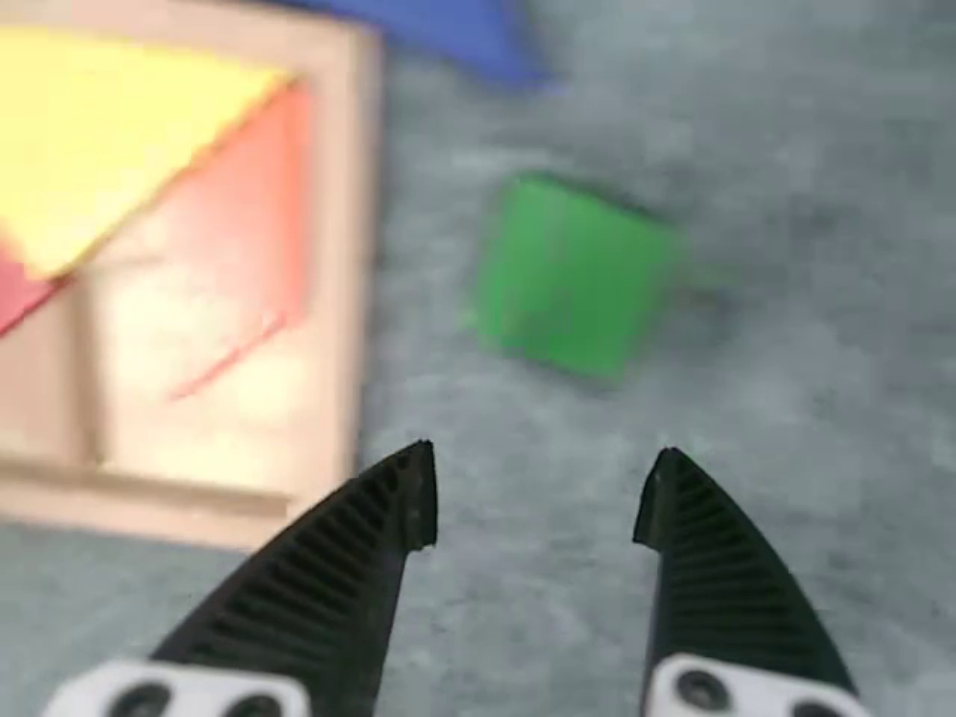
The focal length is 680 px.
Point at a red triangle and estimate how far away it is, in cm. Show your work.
Pixel: (224, 232)
Opposite edges: (182, 176), (298, 316)
Apparent span = √((298 − 182)² + (316 − 176)²) = 182 px
Actual span ≈ 3.8 cm
Depth = focal length × actual span ÷ apparent span = 680 × 3.8 ÷ 182 = 14.2 cm
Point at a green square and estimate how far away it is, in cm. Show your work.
Pixel: (575, 272)
Opposite edges: (541, 361), (600, 199)
Apparent span = √((600 − 541)² + (361 − 199)²) = 172 px
Actual span ≈ 3.8 cm
Depth = focal length × actual span ÷ apparent span = 680 × 3.8 ÷ 172 = 15.0 cm
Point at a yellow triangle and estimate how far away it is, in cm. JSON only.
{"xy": [105, 118], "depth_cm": 14.2}
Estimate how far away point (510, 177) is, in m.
0.149
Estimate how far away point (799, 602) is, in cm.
8.6
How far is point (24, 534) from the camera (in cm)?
18.2
